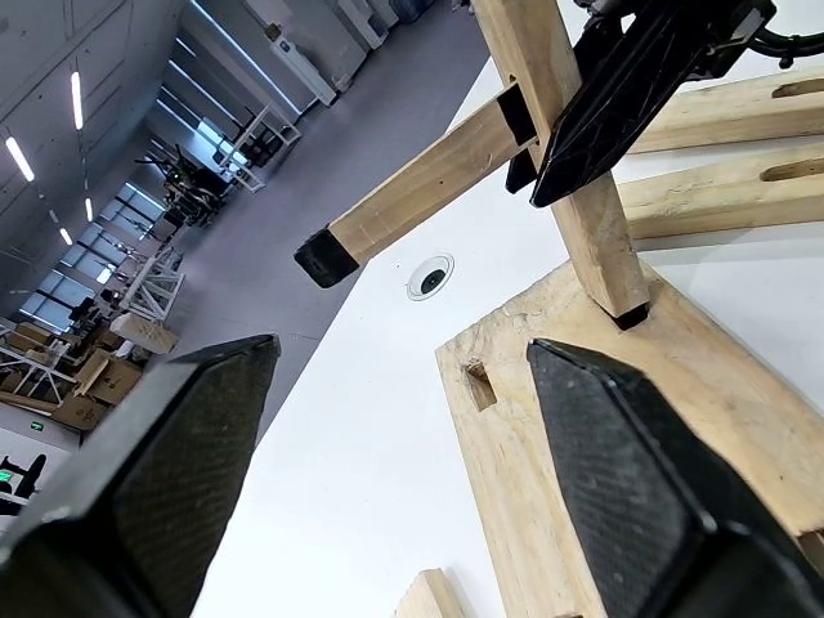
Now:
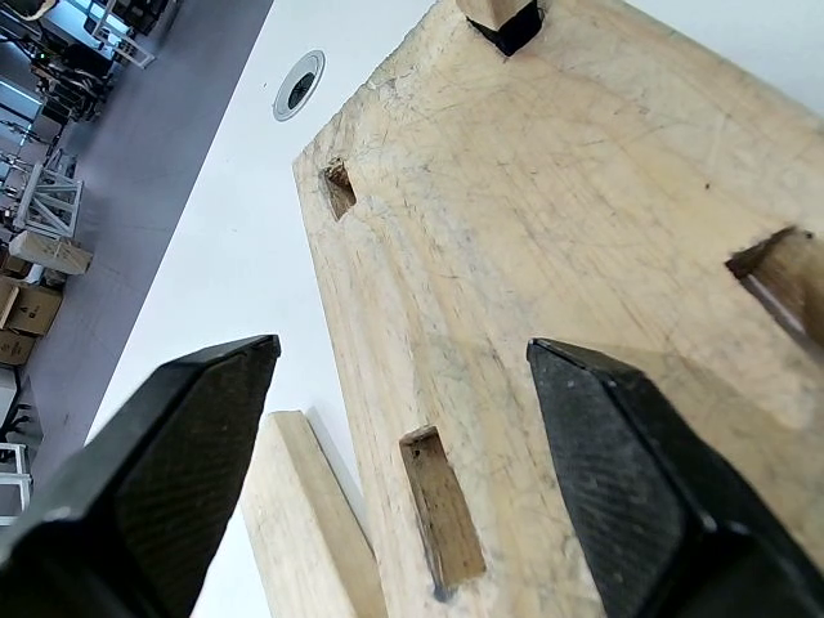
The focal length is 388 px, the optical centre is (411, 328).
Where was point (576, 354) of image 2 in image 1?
on the gripper
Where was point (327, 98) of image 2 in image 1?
[457, 293]
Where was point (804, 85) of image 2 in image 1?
out of view
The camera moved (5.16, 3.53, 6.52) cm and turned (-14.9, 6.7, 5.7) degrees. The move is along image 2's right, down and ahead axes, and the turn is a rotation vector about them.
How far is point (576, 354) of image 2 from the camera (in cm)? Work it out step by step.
Match in image 1: it moves with the camera, so can't triangulate
Depth ~ 7.8 cm
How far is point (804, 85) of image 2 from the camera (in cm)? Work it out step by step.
Match in image 1: out of view, so can't triangulate
Depth ~ 10.8 cm
